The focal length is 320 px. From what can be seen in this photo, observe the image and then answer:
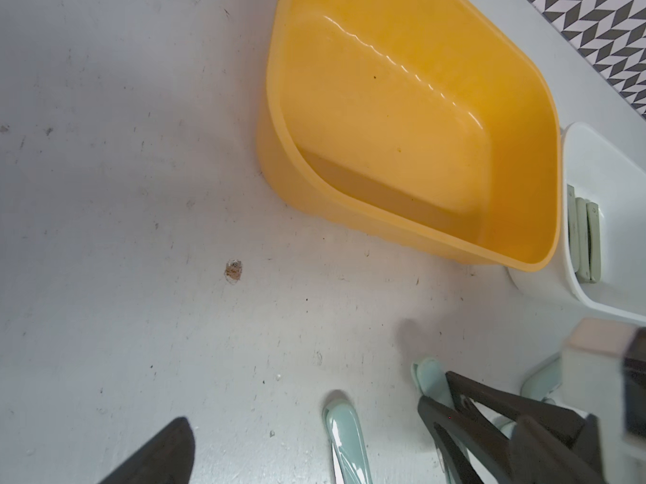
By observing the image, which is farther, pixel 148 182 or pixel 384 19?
pixel 384 19

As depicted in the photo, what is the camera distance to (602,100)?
0.50 metres

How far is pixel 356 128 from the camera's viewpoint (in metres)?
0.25

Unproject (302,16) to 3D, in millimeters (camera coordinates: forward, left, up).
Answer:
(232, 13, 152)

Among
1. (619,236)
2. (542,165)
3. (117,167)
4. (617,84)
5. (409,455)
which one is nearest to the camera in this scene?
(117,167)

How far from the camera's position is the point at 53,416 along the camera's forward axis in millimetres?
153

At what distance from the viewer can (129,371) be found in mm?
168

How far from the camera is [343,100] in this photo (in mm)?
246

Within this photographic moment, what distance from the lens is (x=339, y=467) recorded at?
21.3cm

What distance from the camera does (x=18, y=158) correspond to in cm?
15.9

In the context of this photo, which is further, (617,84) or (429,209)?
(617,84)

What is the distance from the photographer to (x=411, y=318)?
257 millimetres

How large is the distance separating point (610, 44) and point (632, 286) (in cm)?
34.9

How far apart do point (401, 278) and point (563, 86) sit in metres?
0.41

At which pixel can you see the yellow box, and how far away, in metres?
(413,102), 0.283 metres

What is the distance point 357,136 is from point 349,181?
1.43 inches

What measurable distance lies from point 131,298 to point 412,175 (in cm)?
22.0

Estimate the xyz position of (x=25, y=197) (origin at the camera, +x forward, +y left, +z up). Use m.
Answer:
(0.158, 0.141, 0.020)
